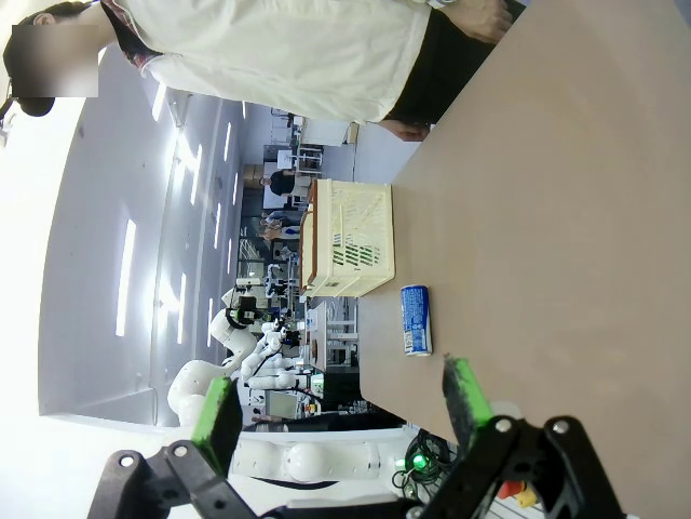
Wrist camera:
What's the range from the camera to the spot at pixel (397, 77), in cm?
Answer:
66.2 centimetres, roughly.
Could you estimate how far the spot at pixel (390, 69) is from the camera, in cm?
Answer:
It's 65.1 centimetres away.
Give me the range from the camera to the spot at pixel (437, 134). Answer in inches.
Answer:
It's 28.6 inches away.
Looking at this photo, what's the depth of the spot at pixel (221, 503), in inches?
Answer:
Roughly 3.1 inches.
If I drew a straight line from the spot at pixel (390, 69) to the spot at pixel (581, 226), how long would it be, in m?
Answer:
Approximately 0.465 metres.
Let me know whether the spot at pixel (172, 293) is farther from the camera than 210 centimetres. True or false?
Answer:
true
